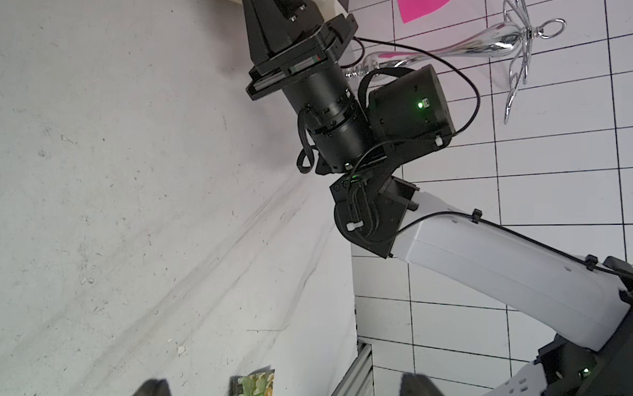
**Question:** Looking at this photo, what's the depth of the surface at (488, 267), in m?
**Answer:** It's 0.326 meters away.

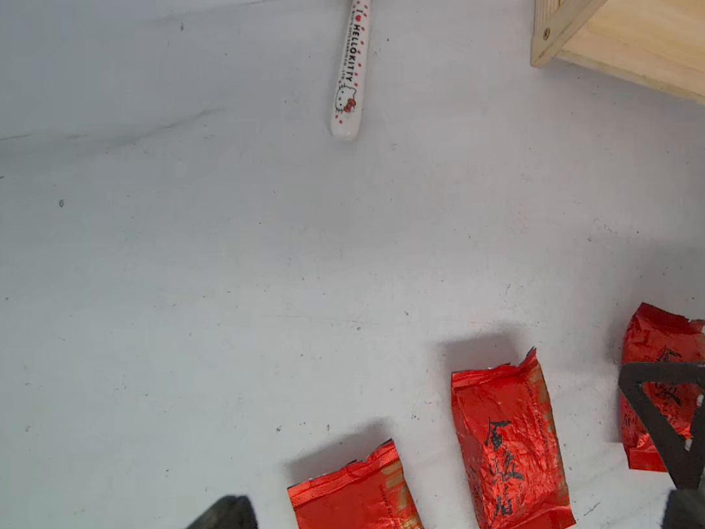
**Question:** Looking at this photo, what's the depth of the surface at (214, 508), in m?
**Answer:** It's 0.092 meters away.

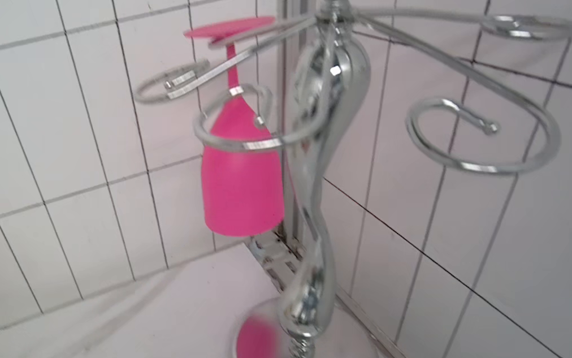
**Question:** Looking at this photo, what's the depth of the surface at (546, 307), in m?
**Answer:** It's 0.332 meters away.

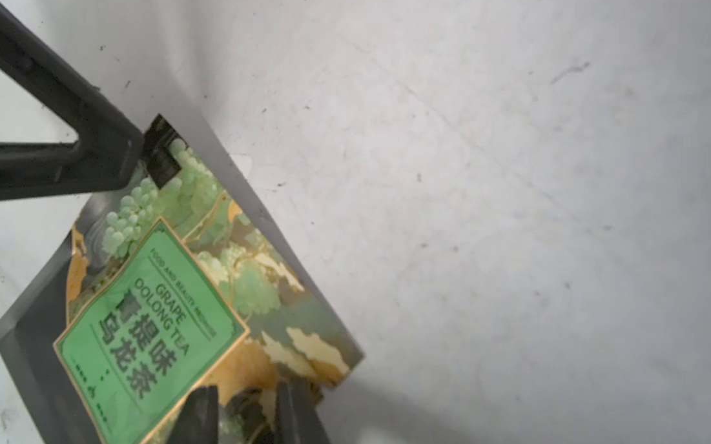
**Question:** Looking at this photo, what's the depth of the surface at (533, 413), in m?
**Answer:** It's 0.090 meters away.

